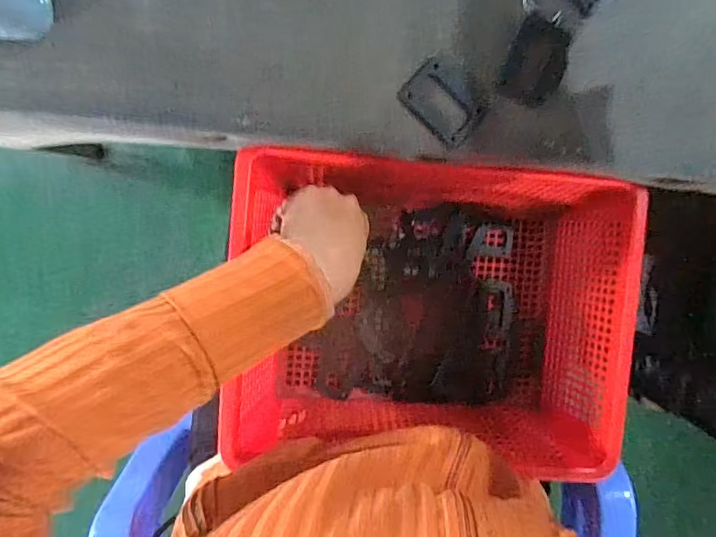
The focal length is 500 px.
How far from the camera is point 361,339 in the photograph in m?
0.456

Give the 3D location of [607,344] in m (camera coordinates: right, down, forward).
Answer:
(0.199, 0.061, 0.389)

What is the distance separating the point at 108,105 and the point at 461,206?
0.283m

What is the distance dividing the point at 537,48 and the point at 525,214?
17.2 cm

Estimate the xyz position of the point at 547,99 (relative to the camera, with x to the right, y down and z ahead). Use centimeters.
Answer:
(12.5, -11.1, 32.5)

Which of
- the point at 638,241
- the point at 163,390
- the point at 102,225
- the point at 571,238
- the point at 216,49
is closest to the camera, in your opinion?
the point at 163,390

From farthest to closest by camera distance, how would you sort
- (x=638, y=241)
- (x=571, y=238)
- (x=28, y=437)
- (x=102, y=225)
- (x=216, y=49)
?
(x=102, y=225) → (x=571, y=238) → (x=638, y=241) → (x=216, y=49) → (x=28, y=437)

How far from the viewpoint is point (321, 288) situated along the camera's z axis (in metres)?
0.315

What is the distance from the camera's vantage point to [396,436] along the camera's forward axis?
317 mm

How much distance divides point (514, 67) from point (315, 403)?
31.4cm

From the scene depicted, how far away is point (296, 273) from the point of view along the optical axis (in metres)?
0.308

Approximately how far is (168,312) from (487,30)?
25.8 cm

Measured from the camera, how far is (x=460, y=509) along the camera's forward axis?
0.225m

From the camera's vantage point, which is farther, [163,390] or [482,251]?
[482,251]

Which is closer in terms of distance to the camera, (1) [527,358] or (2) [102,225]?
(1) [527,358]

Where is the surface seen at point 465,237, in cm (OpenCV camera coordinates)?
(9.9, -2.8, 45.7)

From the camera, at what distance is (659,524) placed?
563 millimetres

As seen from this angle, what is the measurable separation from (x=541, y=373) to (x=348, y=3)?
13.91 inches

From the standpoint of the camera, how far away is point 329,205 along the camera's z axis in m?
0.357

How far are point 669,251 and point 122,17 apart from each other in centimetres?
57.0

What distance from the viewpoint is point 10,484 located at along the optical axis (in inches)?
8.99

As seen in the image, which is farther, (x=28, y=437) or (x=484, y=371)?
(x=484, y=371)

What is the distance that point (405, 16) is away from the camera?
315 millimetres
